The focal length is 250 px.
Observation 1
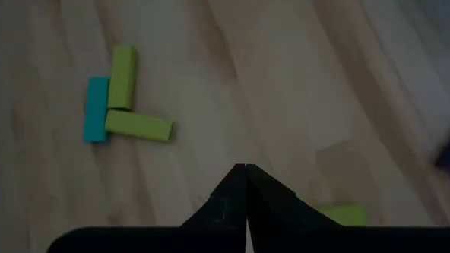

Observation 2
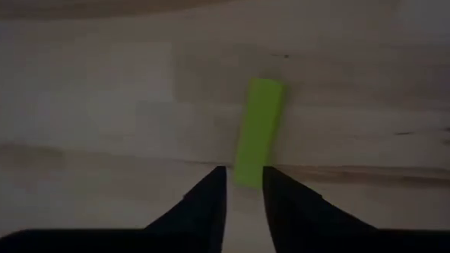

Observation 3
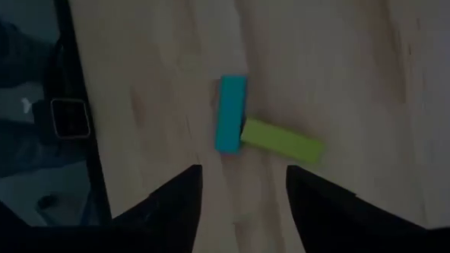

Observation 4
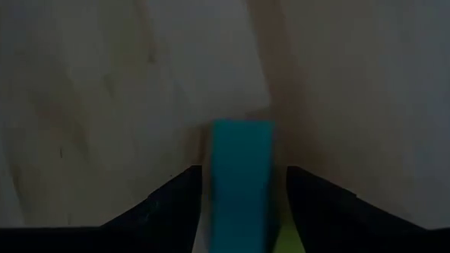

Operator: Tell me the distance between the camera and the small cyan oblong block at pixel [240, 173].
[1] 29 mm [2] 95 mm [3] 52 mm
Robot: [2] 95 mm
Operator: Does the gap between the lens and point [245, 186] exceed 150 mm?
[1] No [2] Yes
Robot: [1] No
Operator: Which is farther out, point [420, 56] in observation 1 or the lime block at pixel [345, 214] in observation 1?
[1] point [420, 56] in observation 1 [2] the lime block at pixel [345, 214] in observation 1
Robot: [1] point [420, 56] in observation 1
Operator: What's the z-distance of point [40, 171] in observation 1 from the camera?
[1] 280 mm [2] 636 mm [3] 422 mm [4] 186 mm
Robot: [1] 280 mm
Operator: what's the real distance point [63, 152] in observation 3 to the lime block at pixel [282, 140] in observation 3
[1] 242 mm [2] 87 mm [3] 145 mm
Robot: [1] 242 mm
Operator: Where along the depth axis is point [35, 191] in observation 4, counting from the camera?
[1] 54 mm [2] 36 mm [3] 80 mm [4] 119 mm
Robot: [4] 119 mm
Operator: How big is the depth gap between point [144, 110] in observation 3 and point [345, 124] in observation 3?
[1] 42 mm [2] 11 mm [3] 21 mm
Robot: [1] 42 mm
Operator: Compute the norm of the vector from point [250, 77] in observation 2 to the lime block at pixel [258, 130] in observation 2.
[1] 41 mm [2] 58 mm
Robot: [1] 41 mm
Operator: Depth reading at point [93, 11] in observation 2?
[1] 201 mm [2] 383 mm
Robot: [1] 201 mm
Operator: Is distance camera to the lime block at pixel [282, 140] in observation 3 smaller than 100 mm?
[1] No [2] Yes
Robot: [1] No
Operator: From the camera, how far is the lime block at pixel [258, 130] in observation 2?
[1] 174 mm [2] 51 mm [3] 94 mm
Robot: [1] 174 mm
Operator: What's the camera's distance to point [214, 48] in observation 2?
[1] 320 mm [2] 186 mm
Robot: [2] 186 mm
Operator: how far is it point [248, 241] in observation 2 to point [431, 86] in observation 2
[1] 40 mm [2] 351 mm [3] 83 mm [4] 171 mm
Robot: [4] 171 mm
